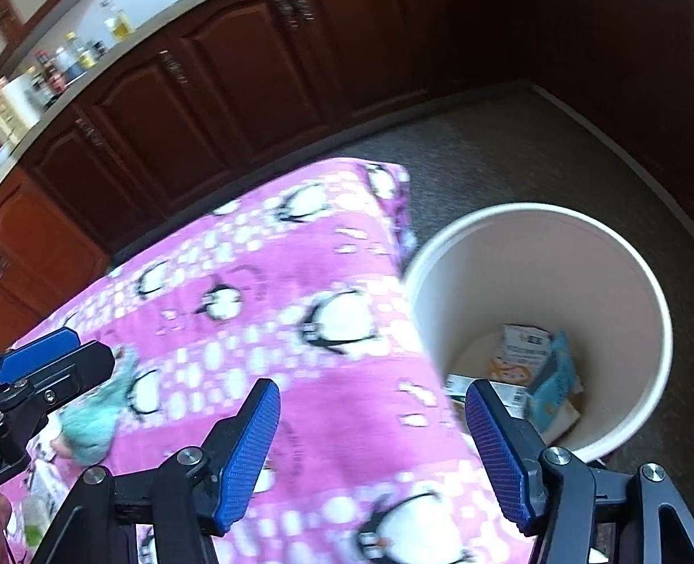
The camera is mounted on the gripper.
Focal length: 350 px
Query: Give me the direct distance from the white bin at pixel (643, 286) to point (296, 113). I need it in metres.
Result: 1.181 m
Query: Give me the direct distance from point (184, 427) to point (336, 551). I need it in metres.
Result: 0.154 m
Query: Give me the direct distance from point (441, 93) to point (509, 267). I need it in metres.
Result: 1.079 m
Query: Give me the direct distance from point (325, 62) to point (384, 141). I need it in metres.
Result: 0.384 m
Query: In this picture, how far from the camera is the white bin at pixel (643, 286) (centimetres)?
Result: 25.2 cm
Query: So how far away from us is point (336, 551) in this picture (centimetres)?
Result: 14.0 cm
